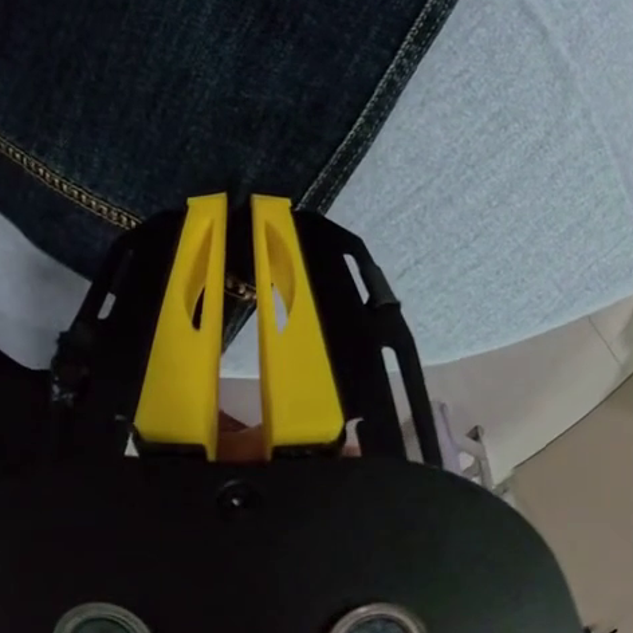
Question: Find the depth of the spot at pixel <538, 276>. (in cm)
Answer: Around 19.0 centimeters.

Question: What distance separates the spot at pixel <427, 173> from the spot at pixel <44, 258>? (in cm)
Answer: Best guess: 20.4 centimeters.

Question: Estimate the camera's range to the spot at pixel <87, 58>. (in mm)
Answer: 110 millimeters or so.

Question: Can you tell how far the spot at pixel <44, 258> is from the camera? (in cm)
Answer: Roughly 16.7 centimeters.

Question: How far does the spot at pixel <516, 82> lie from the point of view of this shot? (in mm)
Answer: About 134 millimeters from the camera.

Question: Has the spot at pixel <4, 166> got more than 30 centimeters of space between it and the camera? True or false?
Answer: false

